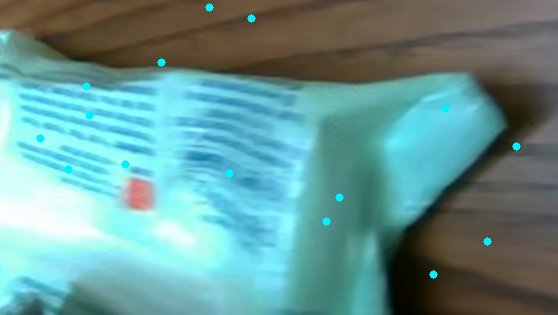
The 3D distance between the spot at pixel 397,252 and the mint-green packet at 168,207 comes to 3.9 cm.
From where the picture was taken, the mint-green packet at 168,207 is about 9.1 cm away.
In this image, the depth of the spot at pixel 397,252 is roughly 10.0 cm.
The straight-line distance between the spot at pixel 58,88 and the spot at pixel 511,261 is 8.5 cm.
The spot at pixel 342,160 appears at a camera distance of 8.0 cm.
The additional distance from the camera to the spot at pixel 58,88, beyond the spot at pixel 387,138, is 2.5 cm.
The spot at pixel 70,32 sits 14.8 cm from the camera.
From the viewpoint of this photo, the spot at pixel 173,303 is 9.1 cm away.
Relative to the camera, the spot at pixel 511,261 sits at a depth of 9.0 cm.
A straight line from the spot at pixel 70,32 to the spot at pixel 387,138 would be 10.2 cm long.
